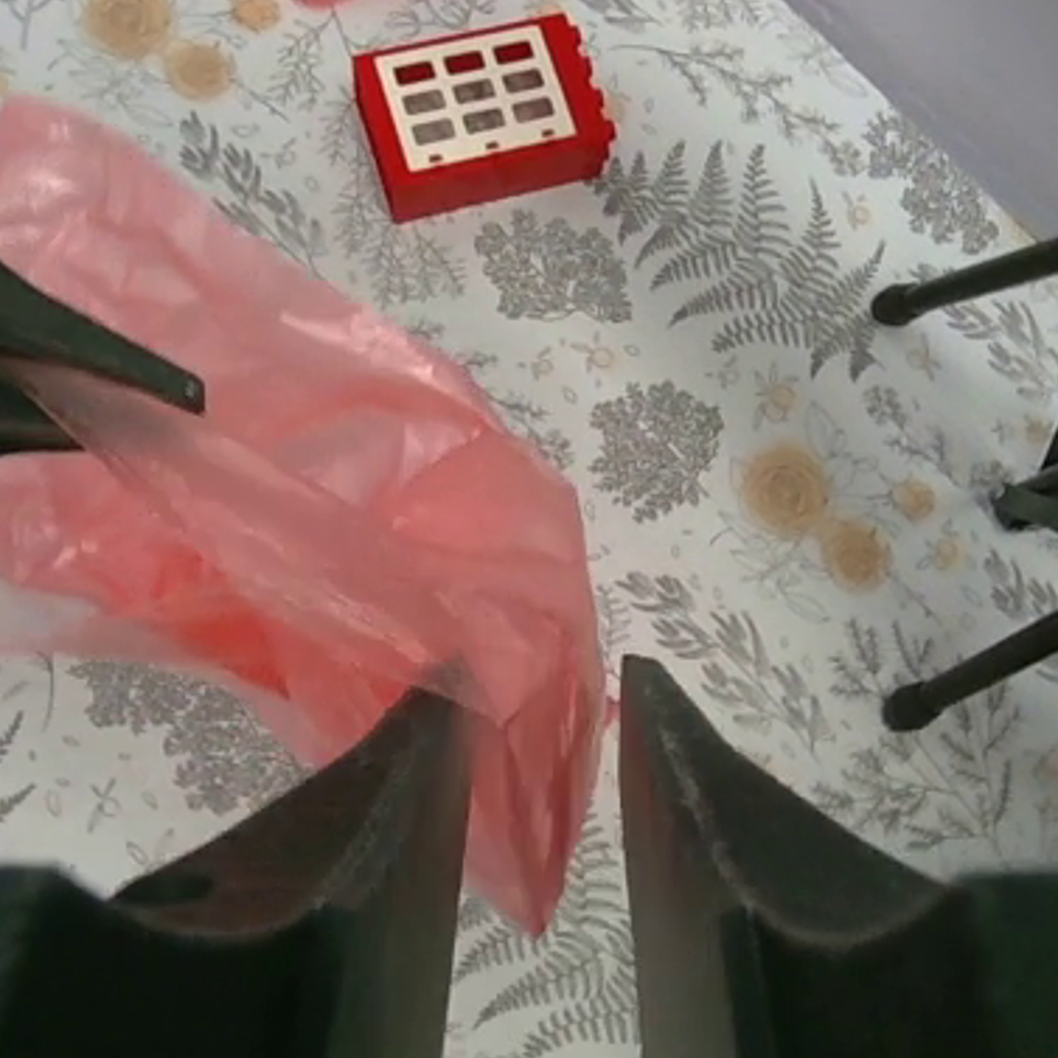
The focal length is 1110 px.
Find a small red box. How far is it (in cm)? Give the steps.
Location: (475, 119)
Edges: (368, 141), (595, 88)
Span in pixels = sqrt((595 - 368)^2 + (141 - 88)^2) = 233 px
Real span: about 10.0 cm
Distance = focal length * real span / span in pixels = 1110 * 10.0 / 233 = 47.6 cm
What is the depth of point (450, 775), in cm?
11.7
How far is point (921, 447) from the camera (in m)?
0.489
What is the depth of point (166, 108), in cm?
48.3
